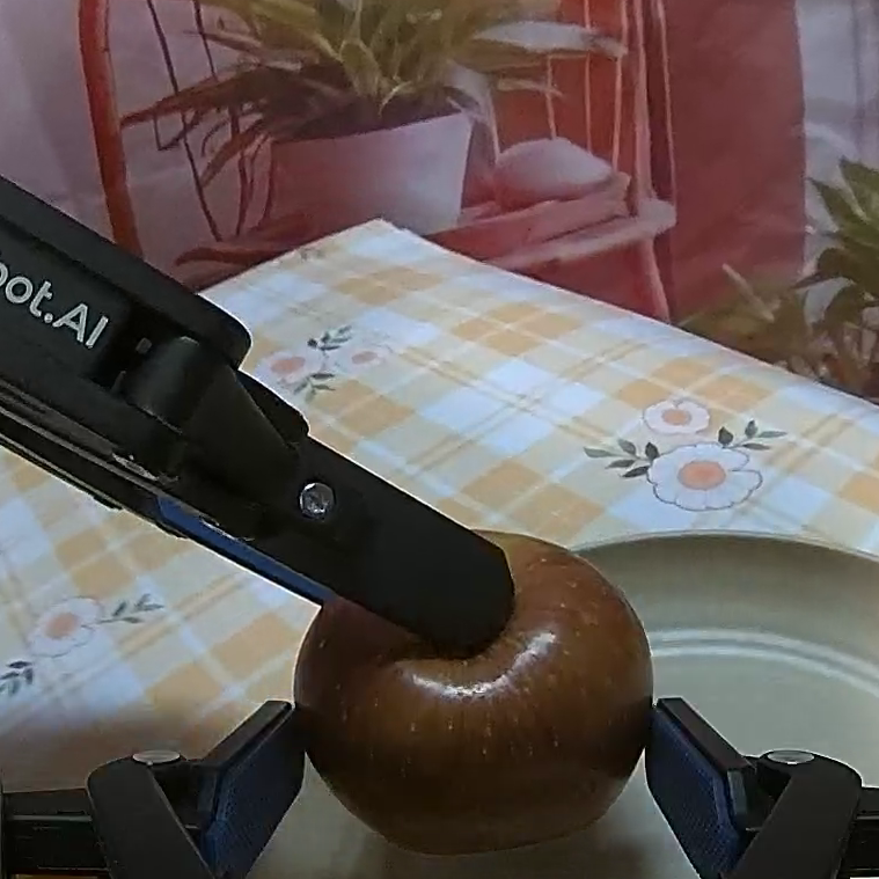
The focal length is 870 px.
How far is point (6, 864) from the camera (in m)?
0.067
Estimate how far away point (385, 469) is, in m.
0.324
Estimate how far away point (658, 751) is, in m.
0.124
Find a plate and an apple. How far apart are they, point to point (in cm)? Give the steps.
Plate: pixel (845, 656), depth ≈ 20.3 cm
Apple: pixel (511, 745), depth ≈ 11.8 cm
Difference in the image plane ≈ 8.9 cm
Depth difference = 20.3 - 11.8 = 8.5 cm
Straight-line distance = √(difference in the image plane² + depth difference²) = √(8.9² + 8.5²) = 12.3 cm
